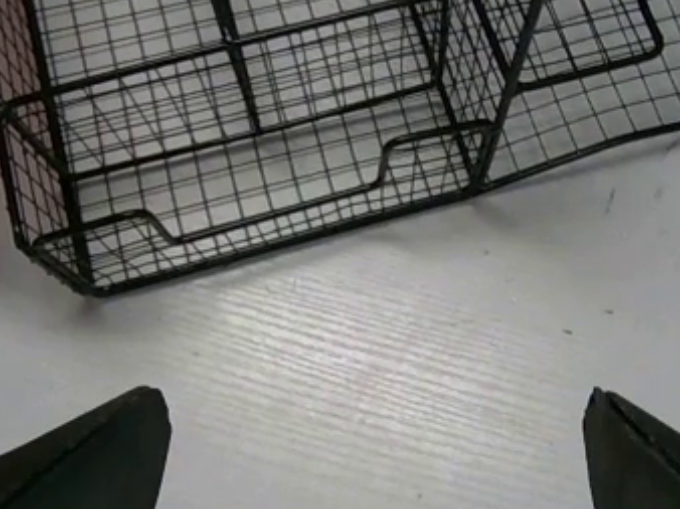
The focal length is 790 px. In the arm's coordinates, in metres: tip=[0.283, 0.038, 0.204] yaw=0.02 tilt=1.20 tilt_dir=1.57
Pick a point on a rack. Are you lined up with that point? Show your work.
Rack: at (250, 39)
Going straight down, the gripper lands at: (376, 502)
Offset right in the image ≈ -0.051 m
Offset up in the image ≈ 0.166 m
Image right, in the arm's axes = (cos(yaw), sin(yaw)) = (cos(0.02), sin(0.02)) = (1.000, 0.020)
Image up, in the arm's axes = (-sin(yaw), cos(yaw)) = (-0.020, 1.000)
Move = offset right * image right + offset up * image up = -0.051 * (1.000, 0.020) + 0.166 * (-0.020, 1.000) = (-0.054, 0.165) m
Target = tip + move = (0.283, 0.038) + (-0.054, 0.165) = (0.229, 0.203) m
Length of the move = sqrt((-0.054)^2 + 0.165^2) = 0.174 m
Lined up (within 0.02 m)? 0.174 >= 0.02, so no
